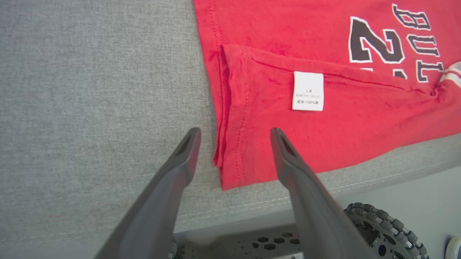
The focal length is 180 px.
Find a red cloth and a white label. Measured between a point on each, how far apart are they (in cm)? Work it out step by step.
Red cloth: at (269, 38), depth ≈ 14.8 cm
White label: at (308, 92), depth ≈ 14.7 cm
Difference across the image ≈ 5.6 cm
Depth difference = 14.8 - 14.7 = 0.1 cm
Straight-line distance = sqrt(difference across the image^2 + depth difference^2) = sqrt(5.6^2 + 0.1^2) = 5.6 cm
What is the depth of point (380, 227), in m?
0.392
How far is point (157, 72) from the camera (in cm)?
12.9
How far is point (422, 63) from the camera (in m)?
0.194
